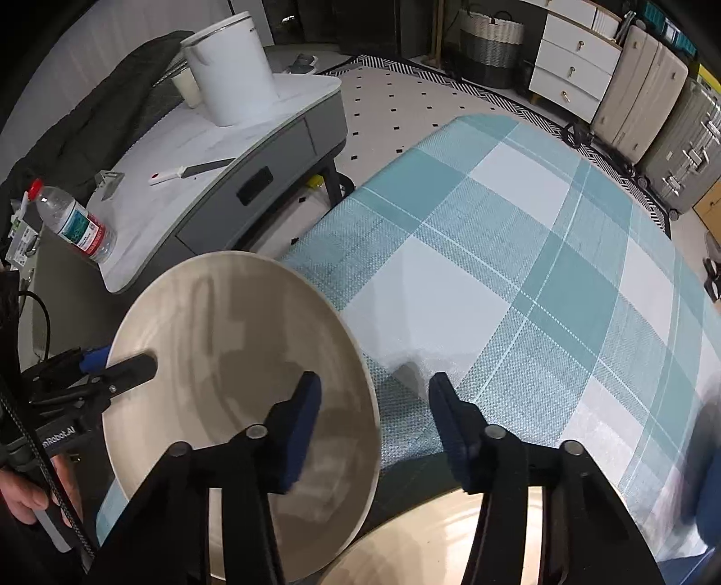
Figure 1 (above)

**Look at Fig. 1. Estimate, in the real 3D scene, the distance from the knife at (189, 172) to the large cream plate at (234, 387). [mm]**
Somewhere around 417 mm.

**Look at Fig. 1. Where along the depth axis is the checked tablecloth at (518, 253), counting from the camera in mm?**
Approximately 163 mm.

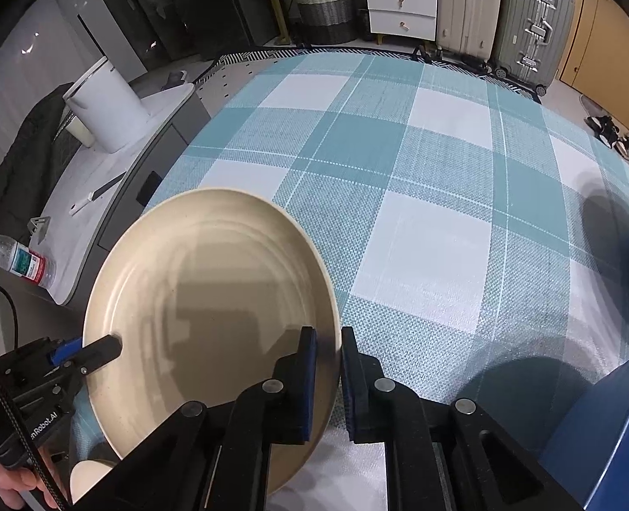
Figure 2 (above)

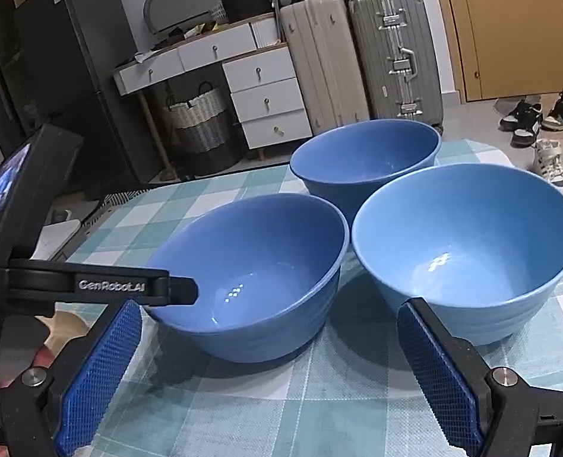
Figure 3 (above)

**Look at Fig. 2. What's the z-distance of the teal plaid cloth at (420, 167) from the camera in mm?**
I'd say 173 mm.

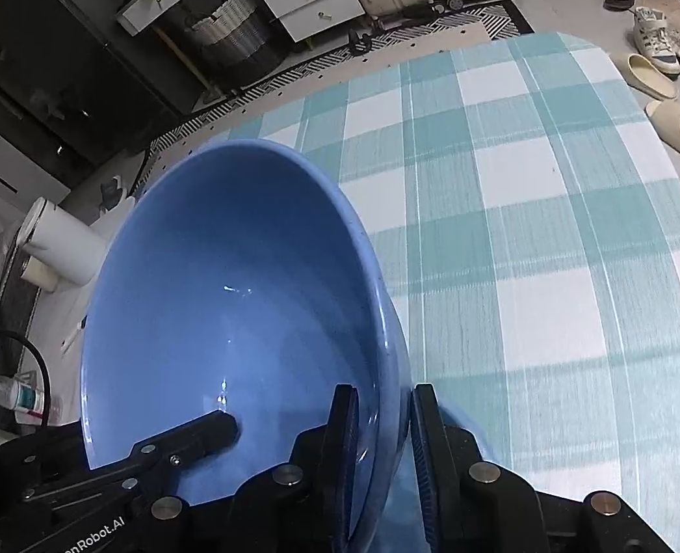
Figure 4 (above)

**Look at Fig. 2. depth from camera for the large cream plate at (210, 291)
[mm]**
It's roughly 164 mm from the lens.

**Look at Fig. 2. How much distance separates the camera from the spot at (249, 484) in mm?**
The depth is 38 mm.

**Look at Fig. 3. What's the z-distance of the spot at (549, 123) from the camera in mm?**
Looks like 1325 mm.

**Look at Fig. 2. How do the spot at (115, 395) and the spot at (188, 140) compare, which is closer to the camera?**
That would be the spot at (115, 395).

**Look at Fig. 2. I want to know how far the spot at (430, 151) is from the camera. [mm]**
Around 178 mm.

